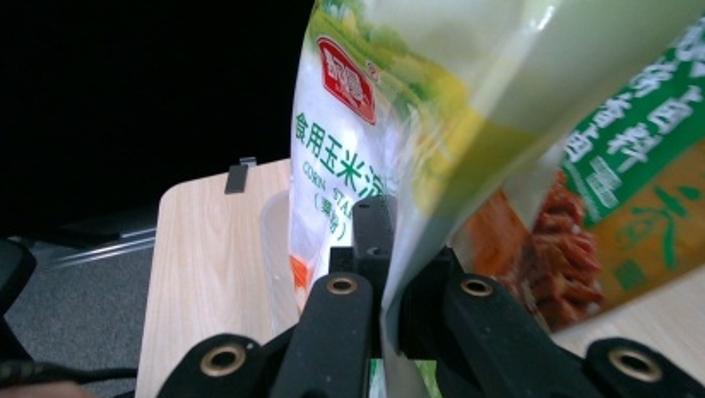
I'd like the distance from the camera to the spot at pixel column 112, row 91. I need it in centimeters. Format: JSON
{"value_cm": 77.3}
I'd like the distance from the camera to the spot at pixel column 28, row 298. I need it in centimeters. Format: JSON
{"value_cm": 107.9}
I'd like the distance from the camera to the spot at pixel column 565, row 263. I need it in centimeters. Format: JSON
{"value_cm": 23.1}
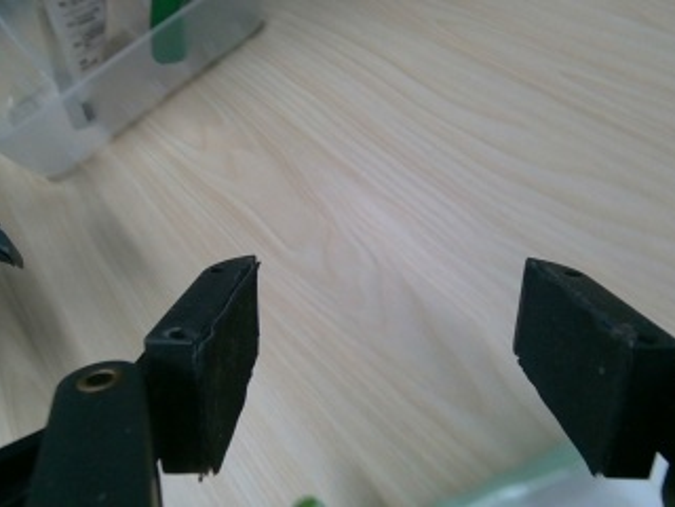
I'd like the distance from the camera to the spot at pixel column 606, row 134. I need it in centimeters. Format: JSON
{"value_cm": 24.4}
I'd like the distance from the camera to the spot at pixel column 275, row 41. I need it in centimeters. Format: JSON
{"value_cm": 35.9}
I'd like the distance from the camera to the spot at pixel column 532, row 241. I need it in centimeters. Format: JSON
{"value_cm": 22.4}
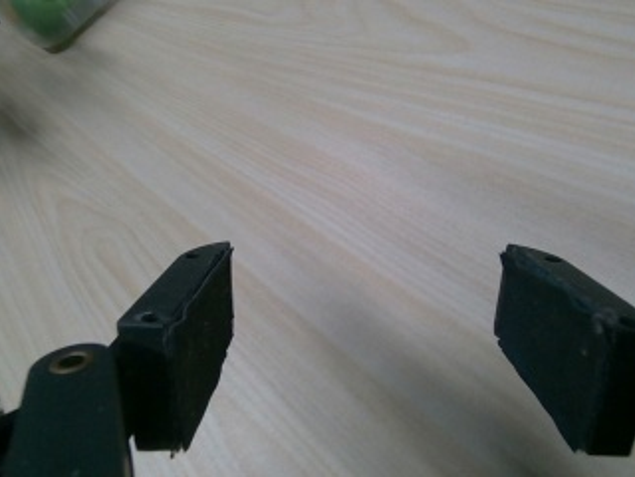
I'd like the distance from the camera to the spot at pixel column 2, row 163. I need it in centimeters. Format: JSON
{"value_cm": 28.9}
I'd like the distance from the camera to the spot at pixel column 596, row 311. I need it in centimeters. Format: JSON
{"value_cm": 6.8}
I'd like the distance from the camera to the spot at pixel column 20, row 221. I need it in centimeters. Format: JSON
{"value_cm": 24.5}
